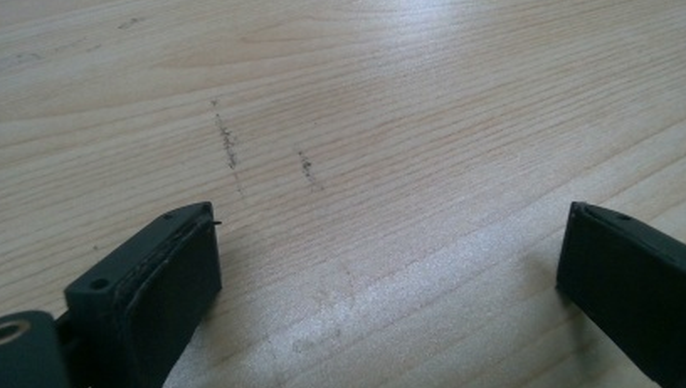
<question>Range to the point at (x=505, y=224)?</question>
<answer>Estimated at 0.104 m.</answer>
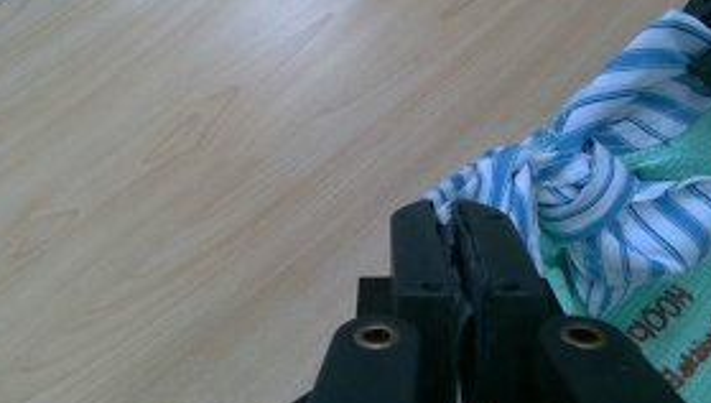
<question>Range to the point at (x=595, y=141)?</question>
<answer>Estimated at 0.124 m.</answer>
